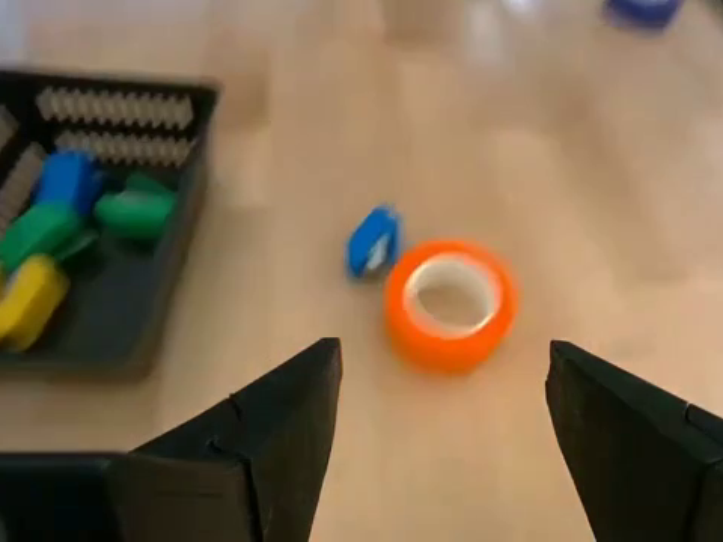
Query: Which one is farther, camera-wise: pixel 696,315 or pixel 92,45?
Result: Pixel 92,45.
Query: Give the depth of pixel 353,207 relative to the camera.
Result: 11 inches.
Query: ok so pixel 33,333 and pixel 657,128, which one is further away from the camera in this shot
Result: Pixel 657,128.
